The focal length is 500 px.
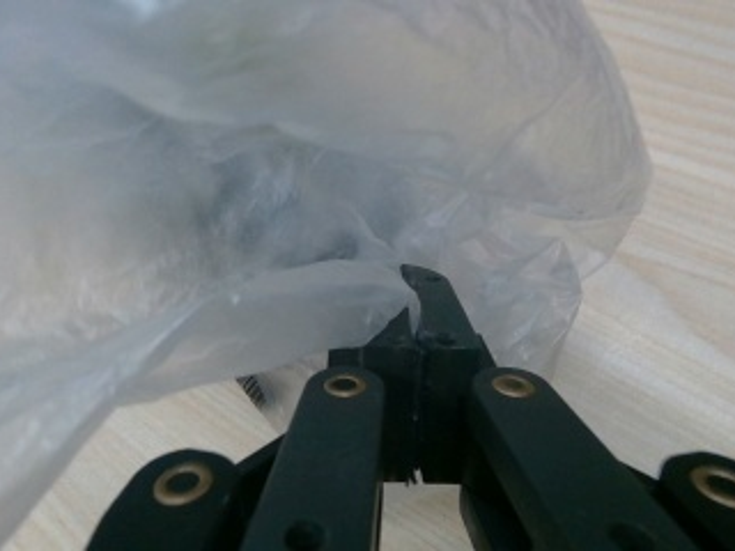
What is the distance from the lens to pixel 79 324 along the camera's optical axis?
7.10 inches

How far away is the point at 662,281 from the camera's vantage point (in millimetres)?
175

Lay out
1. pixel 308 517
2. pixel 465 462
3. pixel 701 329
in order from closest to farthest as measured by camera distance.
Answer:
pixel 308 517
pixel 465 462
pixel 701 329

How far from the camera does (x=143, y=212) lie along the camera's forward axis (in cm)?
18.4

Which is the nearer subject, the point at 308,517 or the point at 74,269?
the point at 308,517

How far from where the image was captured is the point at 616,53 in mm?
214

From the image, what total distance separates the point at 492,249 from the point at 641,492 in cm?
12.7

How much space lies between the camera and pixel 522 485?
0.183 feet

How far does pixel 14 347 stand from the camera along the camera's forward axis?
0.598 feet

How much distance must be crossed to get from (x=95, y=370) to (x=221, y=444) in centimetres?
5.3

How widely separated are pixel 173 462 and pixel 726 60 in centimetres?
24.6

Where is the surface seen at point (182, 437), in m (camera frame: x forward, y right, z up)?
(0.181, -0.068, -0.059)

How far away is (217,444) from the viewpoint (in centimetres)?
17.8

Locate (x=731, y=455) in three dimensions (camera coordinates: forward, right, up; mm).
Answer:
(152, 109, -54)

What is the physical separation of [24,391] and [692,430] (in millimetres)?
228

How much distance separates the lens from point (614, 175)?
0.620 feet

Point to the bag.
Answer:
[212,173]

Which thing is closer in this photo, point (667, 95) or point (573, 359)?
point (573, 359)
